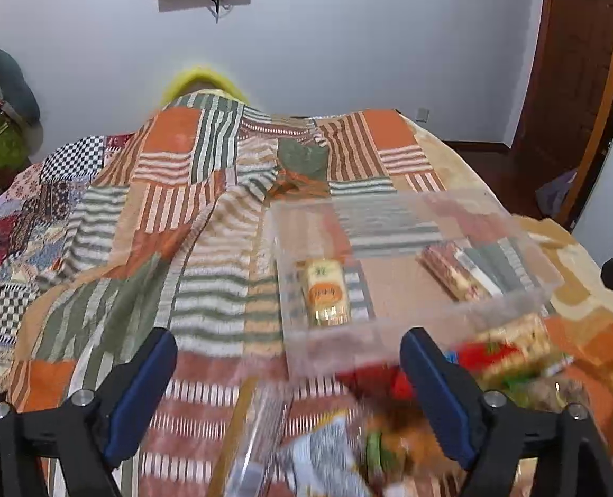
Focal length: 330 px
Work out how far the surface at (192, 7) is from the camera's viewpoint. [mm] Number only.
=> 1077
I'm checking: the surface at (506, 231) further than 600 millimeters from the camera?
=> no
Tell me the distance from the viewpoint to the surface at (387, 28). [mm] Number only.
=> 1367
